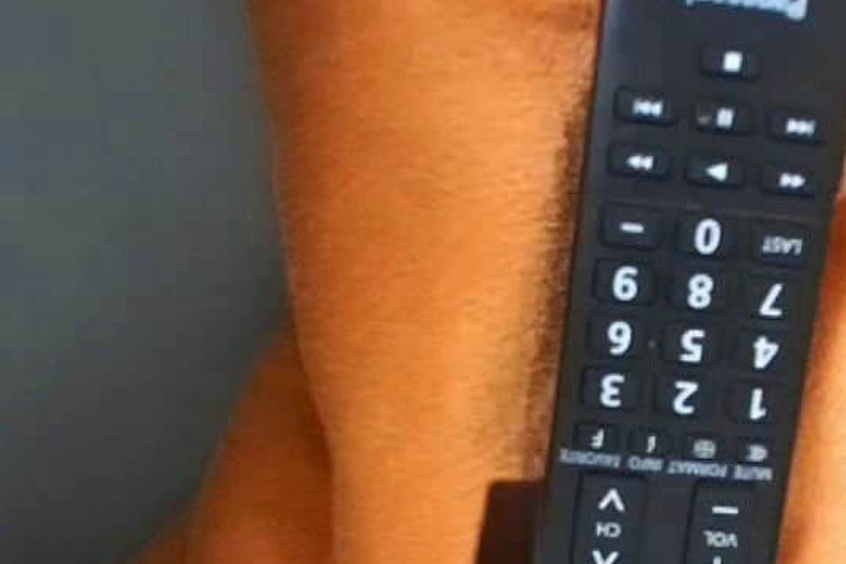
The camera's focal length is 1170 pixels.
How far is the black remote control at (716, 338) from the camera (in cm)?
22.9
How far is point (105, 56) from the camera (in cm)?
25.0
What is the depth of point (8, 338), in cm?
26.3
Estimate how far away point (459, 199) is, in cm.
20.5
